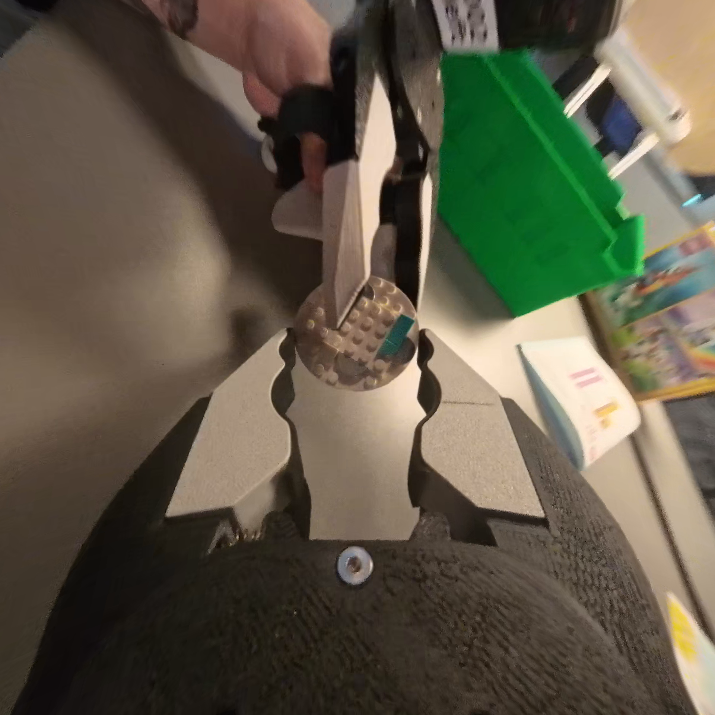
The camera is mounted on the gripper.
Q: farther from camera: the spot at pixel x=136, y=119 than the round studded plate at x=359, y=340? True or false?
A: true
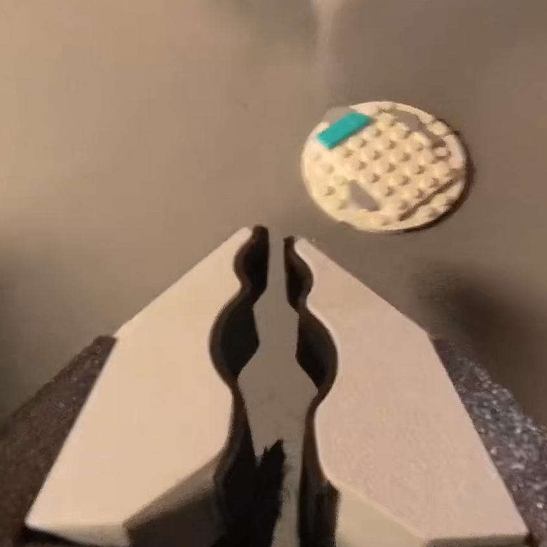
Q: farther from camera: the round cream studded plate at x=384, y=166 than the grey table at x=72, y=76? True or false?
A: false
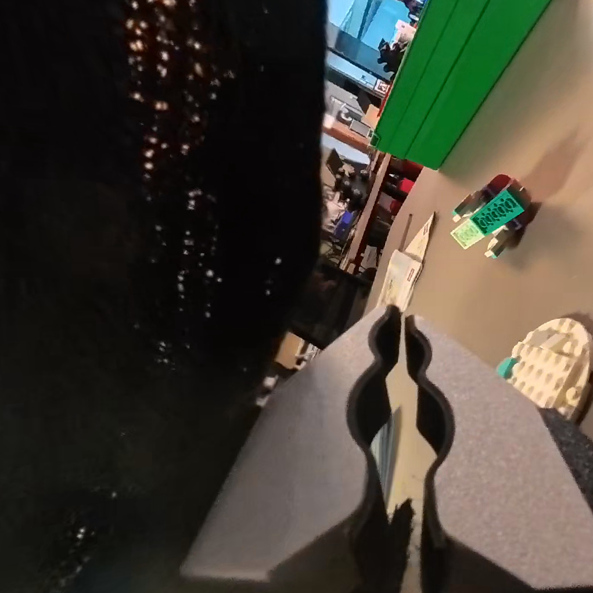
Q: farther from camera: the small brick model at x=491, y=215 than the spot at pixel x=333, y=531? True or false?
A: true
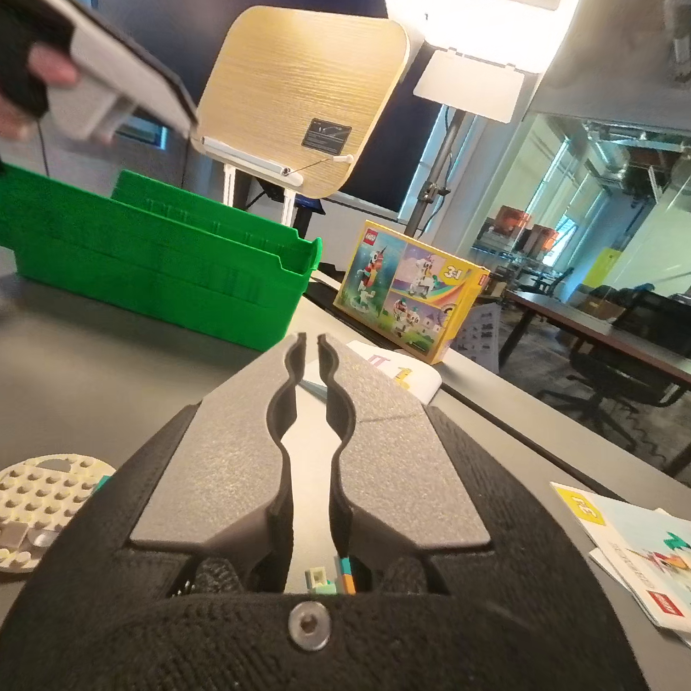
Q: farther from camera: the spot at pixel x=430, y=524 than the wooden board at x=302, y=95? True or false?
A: false
